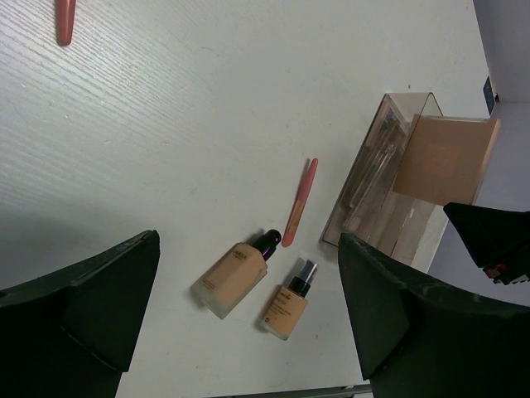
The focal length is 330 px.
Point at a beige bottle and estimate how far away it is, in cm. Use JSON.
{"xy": [233, 277], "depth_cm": 30.3}
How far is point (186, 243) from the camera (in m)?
0.29
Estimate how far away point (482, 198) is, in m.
0.75
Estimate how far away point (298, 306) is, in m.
0.37
